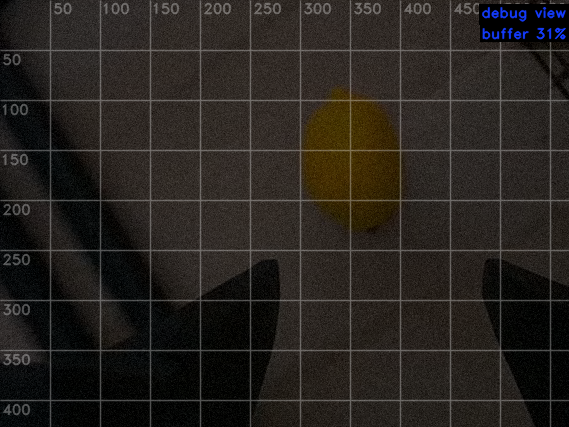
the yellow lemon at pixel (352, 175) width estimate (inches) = 1.9
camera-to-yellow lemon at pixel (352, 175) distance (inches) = 7.3
